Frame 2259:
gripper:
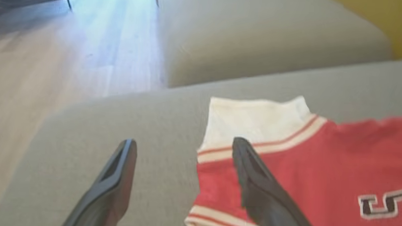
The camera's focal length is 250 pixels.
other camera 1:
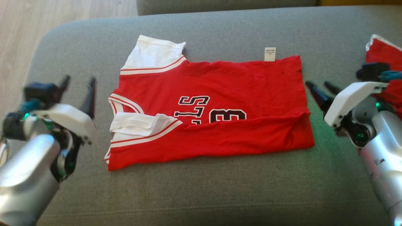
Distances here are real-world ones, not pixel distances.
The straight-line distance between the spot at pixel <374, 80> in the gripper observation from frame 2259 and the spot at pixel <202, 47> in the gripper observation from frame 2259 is 14.1 inches.
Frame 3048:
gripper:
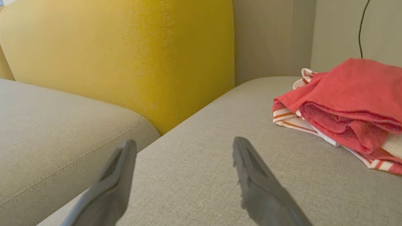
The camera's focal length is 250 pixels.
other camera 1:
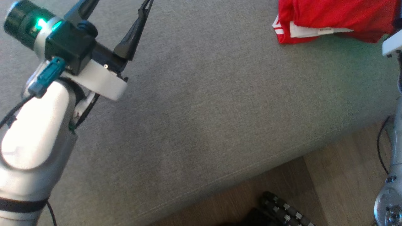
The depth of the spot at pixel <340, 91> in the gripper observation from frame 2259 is 15.2 inches.
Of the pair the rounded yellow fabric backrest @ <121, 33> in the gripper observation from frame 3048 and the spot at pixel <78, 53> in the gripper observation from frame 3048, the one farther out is the spot at pixel <78, 53> in the gripper observation from frame 3048.
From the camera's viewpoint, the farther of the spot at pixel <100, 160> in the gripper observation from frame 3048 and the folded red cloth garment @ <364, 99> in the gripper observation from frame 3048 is the spot at pixel <100, 160> in the gripper observation from frame 3048.
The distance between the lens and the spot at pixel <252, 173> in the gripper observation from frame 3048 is 3.2 inches.
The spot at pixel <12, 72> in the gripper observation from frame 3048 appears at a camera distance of 46.9 inches.
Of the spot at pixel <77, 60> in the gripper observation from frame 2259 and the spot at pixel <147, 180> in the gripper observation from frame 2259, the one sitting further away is the spot at pixel <77, 60> in the gripper observation from frame 2259.
